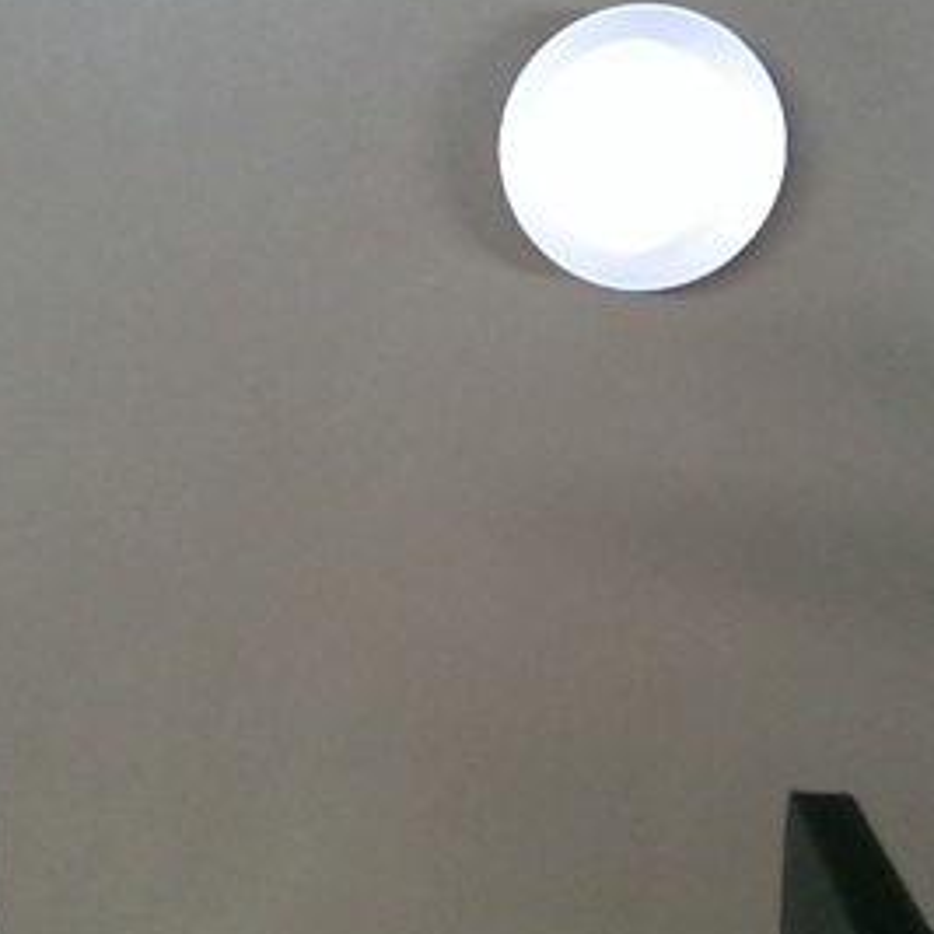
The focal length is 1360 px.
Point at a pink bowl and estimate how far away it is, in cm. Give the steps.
Pixel: (638, 145)
Edges: (498, 148), (788, 148)
Apparent size = 788 - 498 = 290 px
Real size ≈ 12.5 cm
Depth = focal length × real size / apparent size = 1360 × 12.5 / 290 = 58.6 cm
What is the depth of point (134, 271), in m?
0.64
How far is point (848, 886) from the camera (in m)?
0.13
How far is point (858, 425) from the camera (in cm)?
63.1
